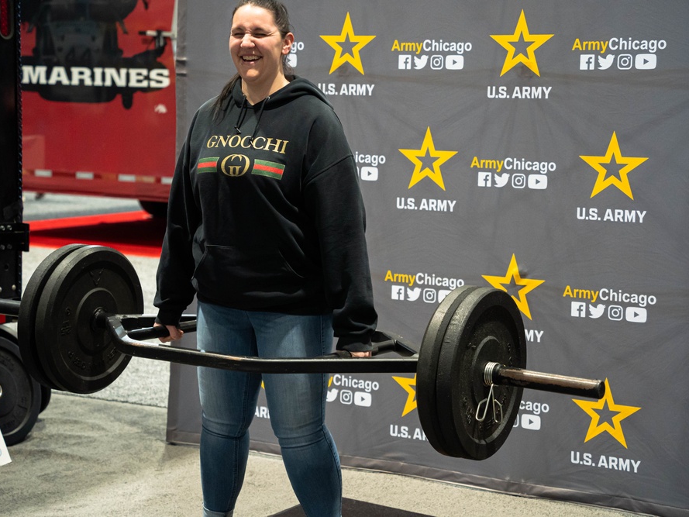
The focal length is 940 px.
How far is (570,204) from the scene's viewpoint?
3.36 m

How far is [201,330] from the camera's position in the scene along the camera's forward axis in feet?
8.61

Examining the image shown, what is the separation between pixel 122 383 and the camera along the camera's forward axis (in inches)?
189

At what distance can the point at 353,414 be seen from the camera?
3773 mm

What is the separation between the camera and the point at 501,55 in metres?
3.40

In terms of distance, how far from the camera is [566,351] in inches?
135

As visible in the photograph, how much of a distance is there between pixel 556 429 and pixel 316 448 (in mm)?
1245

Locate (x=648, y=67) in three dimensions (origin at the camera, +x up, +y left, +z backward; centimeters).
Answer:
(65, -103, -319)

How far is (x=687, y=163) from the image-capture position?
3.18m

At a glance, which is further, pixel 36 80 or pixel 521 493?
pixel 36 80

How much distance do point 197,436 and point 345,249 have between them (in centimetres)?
190

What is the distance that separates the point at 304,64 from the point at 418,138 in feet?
1.86

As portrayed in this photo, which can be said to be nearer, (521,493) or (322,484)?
(322,484)

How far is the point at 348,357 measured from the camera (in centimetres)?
234

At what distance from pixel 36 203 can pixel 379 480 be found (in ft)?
31.0

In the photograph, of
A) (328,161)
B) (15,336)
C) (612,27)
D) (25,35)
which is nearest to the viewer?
(328,161)

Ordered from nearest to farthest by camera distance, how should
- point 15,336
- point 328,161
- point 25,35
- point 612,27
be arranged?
1. point 328,161
2. point 612,27
3. point 15,336
4. point 25,35

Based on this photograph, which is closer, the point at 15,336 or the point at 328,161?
the point at 328,161

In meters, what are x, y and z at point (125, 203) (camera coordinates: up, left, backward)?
(0.74, 2.96, -12.75)

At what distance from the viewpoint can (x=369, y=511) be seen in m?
3.35

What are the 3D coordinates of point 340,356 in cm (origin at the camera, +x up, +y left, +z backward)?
(-24, 1, -235)

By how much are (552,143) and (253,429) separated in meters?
1.70

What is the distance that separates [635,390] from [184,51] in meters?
2.21
